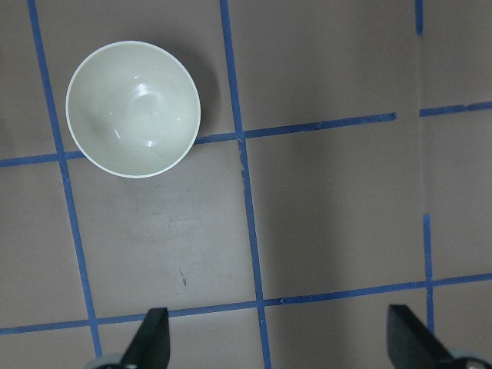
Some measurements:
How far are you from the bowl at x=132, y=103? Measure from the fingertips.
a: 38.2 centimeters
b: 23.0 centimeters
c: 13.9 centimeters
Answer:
a: 38.2 centimeters
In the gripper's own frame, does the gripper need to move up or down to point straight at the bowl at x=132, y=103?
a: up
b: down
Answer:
a: up
